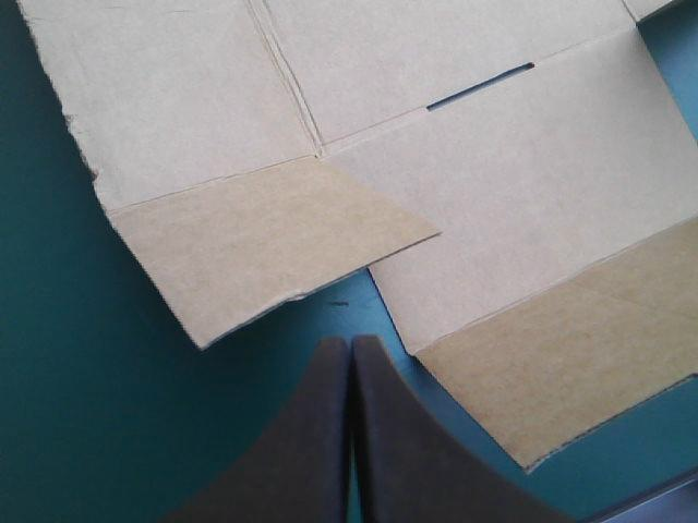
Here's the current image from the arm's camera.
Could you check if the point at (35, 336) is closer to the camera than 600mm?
Yes.
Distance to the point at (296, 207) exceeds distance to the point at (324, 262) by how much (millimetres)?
36mm.
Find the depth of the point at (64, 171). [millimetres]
252mm.
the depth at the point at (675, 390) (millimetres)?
258mm.
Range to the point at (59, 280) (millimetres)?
246mm.
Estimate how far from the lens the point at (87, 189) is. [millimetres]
252mm.
